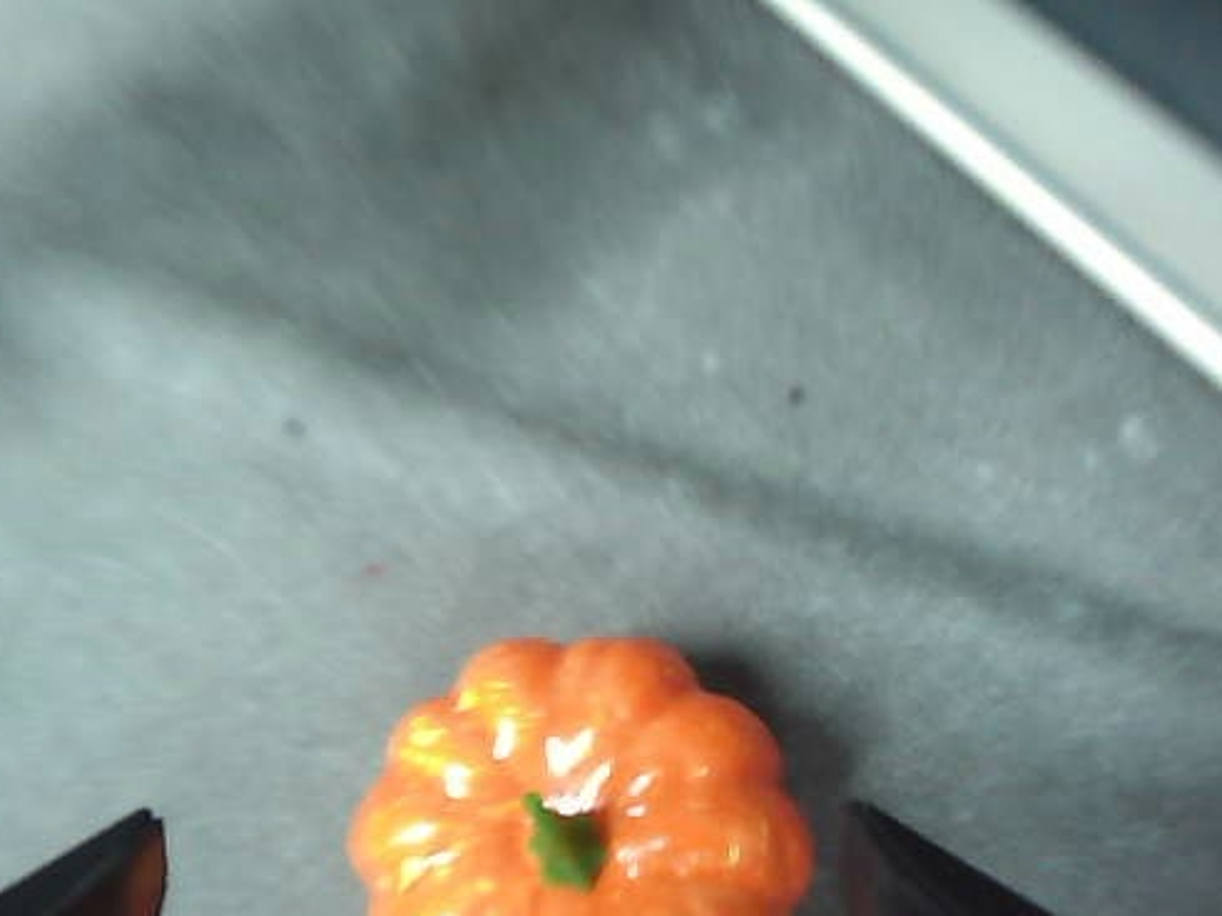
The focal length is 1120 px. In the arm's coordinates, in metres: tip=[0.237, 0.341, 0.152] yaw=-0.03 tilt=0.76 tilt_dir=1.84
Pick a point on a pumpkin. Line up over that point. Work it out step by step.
Pumpkin: pixel (583, 864)
Spot straight below the gripper: (594, 881)
Error right in the image: about -0.002 m
Error up in the image: about 0.003 m
Image right, in the arm's axes = (cos(yaw), sin(yaw)) = (cos(-0.03), sin(-0.03)) = (1.000, -0.030)
Image up, in the arm's axes = (-sin(yaw), cos(yaw)) = (0.030, 1.000)
Move = error right * image right + error up * image up = -0.002 * (1.000, -0.030) + 0.003 * (0.030, 1.000) = (-0.002, 0.003) m
Target = tip + move = (0.237, 0.341) + (-0.002, 0.003) = (0.235, 0.344) m
Length of the move = sqrt((-0.002)^2 + 0.003^2) = 0.004 m
Already lined up (within 0.02 m)? 0.004 < 0.02, so yes
